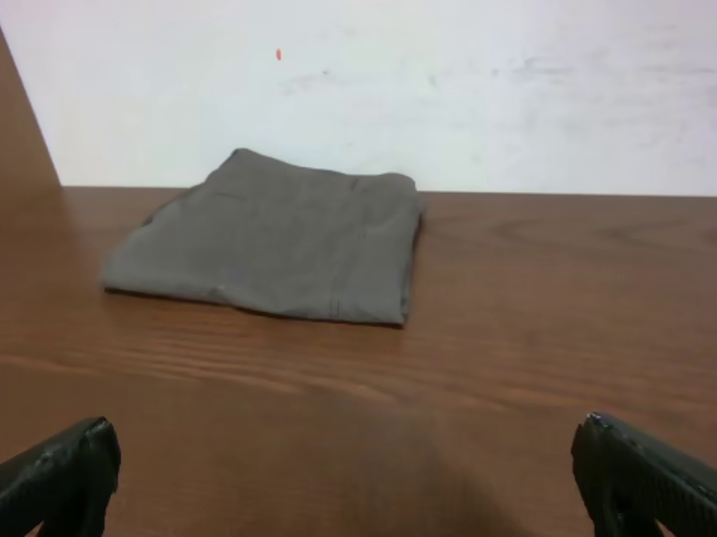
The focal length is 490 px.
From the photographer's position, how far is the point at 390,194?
1.720 ft

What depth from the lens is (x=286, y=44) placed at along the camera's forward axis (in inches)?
21.44

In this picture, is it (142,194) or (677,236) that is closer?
(677,236)

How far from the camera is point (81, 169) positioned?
668 millimetres

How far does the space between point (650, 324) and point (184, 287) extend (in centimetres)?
37.7

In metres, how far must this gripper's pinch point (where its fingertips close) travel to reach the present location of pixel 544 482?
0.219

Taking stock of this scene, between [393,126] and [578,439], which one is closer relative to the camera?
[578,439]

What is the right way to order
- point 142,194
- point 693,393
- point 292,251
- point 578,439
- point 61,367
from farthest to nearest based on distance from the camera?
point 142,194
point 292,251
point 61,367
point 693,393
point 578,439

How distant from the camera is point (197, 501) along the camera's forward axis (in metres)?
0.264

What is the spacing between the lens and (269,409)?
0.320 metres

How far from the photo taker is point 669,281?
0.425 metres

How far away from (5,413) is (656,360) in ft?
1.492

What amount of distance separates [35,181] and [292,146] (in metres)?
0.359

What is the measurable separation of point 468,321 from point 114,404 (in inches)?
10.56

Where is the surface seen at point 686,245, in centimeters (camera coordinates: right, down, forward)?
(31.8, -2.2, 47.5)

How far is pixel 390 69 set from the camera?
542 mm

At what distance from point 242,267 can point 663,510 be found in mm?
380

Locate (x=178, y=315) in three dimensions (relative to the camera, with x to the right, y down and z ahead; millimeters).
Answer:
(-155, 40, 412)

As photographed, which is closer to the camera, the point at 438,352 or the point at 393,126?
the point at 438,352

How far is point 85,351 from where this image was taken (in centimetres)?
37.7

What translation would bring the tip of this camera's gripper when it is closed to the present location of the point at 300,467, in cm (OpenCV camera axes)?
(-3.1, 8.2, 18.6)

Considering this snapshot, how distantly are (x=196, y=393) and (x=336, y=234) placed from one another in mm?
196

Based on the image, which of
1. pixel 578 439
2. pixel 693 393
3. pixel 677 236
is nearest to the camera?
pixel 578 439

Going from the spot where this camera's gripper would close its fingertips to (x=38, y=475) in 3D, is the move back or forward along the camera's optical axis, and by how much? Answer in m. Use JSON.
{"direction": "back", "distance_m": 0.025}

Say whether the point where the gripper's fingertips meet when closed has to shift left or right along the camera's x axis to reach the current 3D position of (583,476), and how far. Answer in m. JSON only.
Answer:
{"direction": "right", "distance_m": 0.046}

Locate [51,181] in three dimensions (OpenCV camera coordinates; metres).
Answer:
(-0.431, -0.123, 0.666)

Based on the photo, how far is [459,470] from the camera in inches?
10.86
